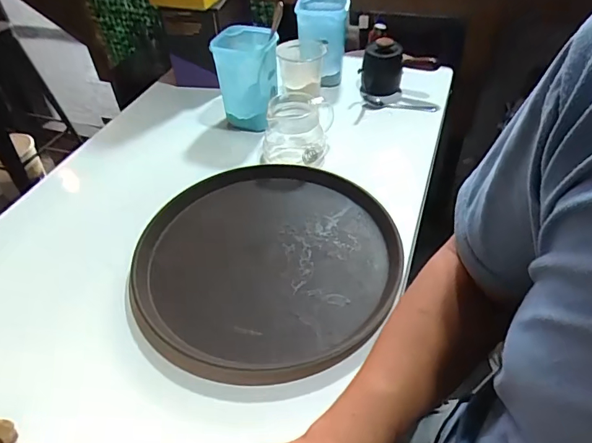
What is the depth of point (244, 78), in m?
0.743
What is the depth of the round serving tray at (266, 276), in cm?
59.0
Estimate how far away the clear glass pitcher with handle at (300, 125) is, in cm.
72.8
